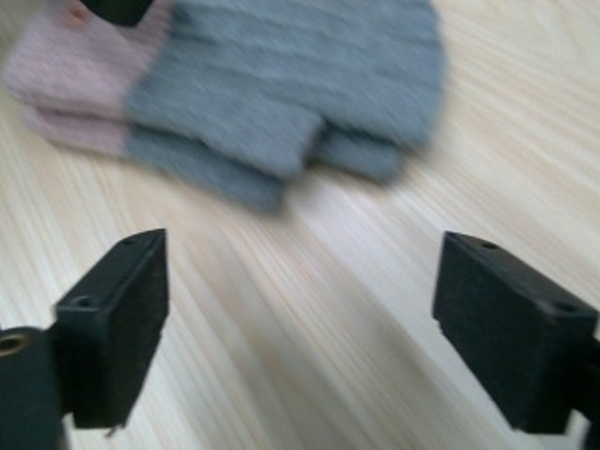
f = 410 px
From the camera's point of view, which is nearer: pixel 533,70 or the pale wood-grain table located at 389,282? the pale wood-grain table located at 389,282
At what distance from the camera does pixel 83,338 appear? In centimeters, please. 6.3 centimeters
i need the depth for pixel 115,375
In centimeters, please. 6.5 centimeters
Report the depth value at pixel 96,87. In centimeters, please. 14.2 centimeters
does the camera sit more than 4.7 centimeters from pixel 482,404 yes
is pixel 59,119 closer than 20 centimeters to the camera yes
